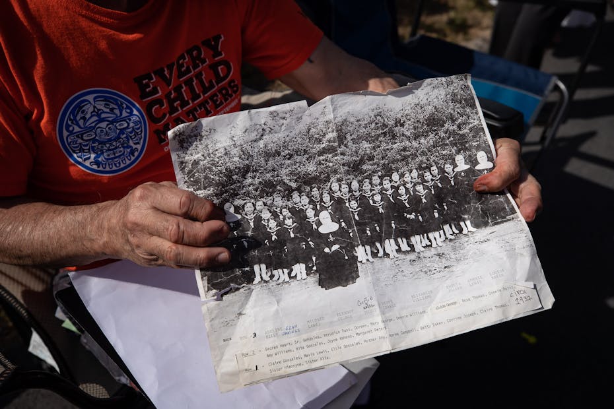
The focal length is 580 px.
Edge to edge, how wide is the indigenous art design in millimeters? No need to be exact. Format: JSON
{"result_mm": 98}
